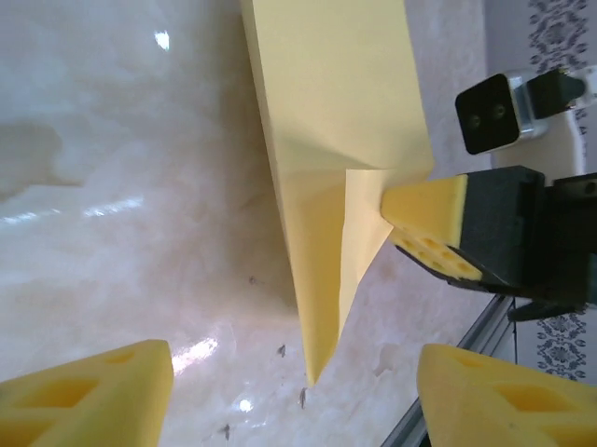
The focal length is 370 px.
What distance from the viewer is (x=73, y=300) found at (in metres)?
0.145

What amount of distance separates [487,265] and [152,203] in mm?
153

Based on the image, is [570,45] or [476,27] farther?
[570,45]

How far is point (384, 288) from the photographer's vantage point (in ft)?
1.061

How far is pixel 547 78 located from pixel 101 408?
22.8 centimetres

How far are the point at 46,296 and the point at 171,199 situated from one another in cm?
6.5

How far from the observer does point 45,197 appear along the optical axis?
5.41 inches

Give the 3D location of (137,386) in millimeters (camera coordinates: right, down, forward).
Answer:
(-32, 33, 76)

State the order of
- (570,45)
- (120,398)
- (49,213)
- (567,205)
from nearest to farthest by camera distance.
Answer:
1. (120,398)
2. (49,213)
3. (567,205)
4. (570,45)

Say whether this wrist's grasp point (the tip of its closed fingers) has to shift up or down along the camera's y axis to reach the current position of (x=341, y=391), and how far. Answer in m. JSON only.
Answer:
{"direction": "down", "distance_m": 0.093}

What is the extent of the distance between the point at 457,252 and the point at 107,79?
0.545 ft

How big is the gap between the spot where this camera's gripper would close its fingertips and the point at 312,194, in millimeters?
86

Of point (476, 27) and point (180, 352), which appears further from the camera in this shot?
point (476, 27)

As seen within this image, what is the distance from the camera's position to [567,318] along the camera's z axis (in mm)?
632

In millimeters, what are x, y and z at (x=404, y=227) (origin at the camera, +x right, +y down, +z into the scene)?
(51, 0, 168)

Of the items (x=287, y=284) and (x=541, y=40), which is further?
(x=541, y=40)

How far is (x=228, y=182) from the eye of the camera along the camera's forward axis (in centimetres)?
19.9

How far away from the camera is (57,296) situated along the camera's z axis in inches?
5.56

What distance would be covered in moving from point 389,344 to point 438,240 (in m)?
0.205

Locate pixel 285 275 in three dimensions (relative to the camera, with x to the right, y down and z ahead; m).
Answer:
(-0.004, 0.031, 0.233)

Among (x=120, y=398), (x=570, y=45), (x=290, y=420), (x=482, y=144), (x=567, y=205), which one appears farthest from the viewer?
(x=570, y=45)

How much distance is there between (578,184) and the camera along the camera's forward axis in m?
0.158

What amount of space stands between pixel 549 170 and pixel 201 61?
18.4cm

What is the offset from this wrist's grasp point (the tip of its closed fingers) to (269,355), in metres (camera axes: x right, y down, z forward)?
(-0.015, 0.044, 0.130)

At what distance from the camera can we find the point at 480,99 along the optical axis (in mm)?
206

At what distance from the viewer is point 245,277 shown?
20.9cm

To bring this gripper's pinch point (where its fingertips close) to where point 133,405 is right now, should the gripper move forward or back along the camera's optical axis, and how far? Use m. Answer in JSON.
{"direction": "back", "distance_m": 0.019}
